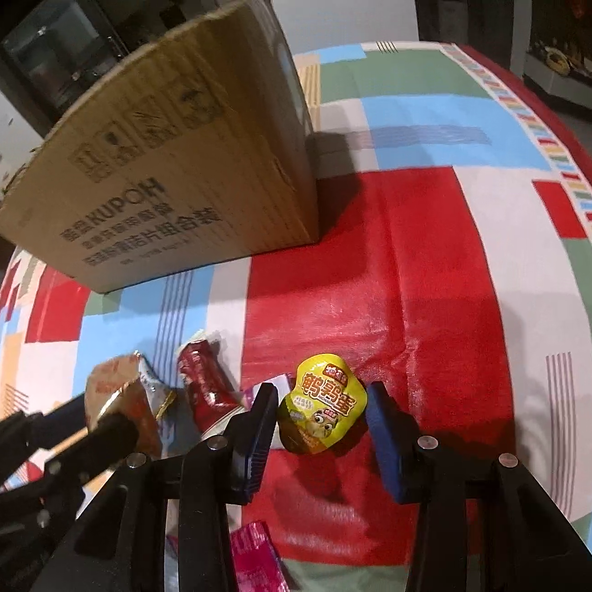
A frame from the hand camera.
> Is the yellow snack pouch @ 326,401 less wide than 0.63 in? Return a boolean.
false
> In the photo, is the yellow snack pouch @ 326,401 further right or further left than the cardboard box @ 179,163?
right
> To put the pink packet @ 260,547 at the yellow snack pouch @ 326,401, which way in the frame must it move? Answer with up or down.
up
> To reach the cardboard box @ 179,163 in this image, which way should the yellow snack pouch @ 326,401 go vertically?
up
